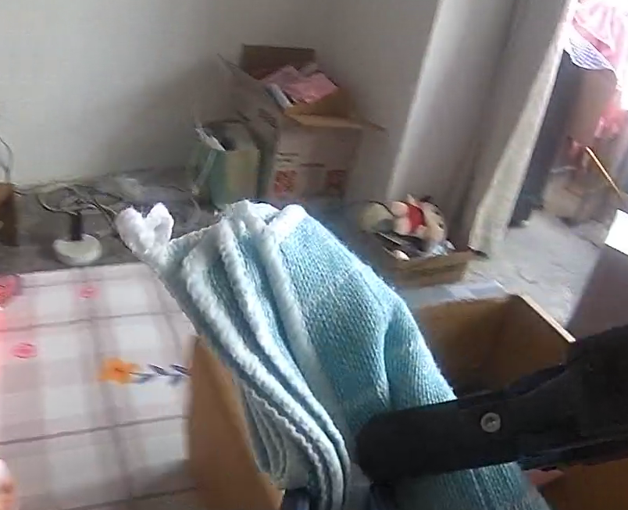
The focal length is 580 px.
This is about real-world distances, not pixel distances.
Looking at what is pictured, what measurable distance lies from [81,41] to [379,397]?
73.50 inches

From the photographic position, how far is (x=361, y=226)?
1675 mm

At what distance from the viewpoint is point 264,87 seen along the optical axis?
1773mm

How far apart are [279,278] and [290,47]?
201.0 cm

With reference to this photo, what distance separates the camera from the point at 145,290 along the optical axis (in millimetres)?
587

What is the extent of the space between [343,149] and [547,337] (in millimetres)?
1476

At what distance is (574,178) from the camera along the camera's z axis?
98.98 inches

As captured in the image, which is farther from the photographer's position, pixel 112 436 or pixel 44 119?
pixel 44 119

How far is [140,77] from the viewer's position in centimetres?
182.2

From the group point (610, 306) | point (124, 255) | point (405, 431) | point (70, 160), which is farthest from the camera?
point (70, 160)

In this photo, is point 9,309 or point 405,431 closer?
point 405,431

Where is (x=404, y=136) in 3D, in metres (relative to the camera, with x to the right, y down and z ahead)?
(0.260, -0.354, 1.680)

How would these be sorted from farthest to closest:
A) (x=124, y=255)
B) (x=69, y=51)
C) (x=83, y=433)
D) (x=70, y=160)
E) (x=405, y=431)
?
(x=70, y=160) → (x=69, y=51) → (x=124, y=255) → (x=83, y=433) → (x=405, y=431)

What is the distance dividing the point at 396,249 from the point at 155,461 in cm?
126.3

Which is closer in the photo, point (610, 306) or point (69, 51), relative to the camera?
point (610, 306)

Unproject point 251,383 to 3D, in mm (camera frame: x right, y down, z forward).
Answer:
(-14, 28, 125)

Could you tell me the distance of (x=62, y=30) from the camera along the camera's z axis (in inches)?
63.97

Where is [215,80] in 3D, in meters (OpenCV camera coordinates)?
(-0.340, -0.610, 1.942)

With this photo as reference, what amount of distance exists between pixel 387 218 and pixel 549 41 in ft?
2.336

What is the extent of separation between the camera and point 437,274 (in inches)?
66.10

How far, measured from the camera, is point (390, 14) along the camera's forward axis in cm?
166.5

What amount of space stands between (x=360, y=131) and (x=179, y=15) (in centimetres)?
71.3

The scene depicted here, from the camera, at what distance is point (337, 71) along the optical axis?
1.946 meters
